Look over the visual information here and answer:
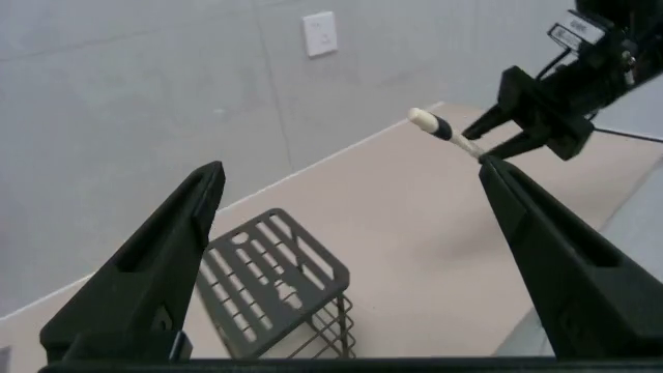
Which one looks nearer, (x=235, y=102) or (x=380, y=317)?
(x=380, y=317)

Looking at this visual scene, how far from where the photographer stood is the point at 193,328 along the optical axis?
52.5 cm

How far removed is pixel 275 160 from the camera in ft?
2.841

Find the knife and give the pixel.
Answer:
[440,127]

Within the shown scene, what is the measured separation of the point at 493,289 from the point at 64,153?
73.6 cm

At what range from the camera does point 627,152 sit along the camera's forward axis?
2.637 feet

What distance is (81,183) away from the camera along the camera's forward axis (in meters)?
0.604

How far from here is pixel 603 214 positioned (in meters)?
0.627

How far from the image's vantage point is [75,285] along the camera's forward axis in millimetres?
643

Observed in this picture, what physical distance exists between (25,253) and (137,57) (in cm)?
39.1

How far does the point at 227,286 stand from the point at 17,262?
1.707 feet

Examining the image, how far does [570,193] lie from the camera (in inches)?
27.37

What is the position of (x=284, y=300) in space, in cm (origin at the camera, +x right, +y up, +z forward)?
(-4.0, -9.4, 29.1)

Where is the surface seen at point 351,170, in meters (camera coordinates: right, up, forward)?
(0.056, 0.057, 0.891)

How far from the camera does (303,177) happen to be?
89.1 cm

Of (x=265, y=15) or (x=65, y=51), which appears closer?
(x=65, y=51)

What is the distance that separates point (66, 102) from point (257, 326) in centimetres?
53.4

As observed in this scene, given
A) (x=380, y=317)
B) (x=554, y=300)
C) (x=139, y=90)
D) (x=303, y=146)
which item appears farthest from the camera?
(x=303, y=146)
